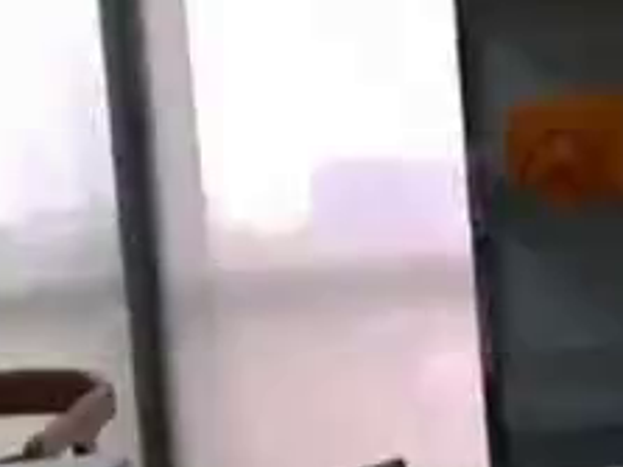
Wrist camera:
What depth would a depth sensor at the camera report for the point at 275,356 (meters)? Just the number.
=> 1.91
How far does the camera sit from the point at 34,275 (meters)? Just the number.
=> 2.03
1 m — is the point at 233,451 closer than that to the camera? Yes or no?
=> no
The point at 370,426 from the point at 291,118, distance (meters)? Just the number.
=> 0.63
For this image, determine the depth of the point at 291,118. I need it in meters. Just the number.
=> 1.90
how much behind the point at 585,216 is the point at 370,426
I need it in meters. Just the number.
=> 0.31
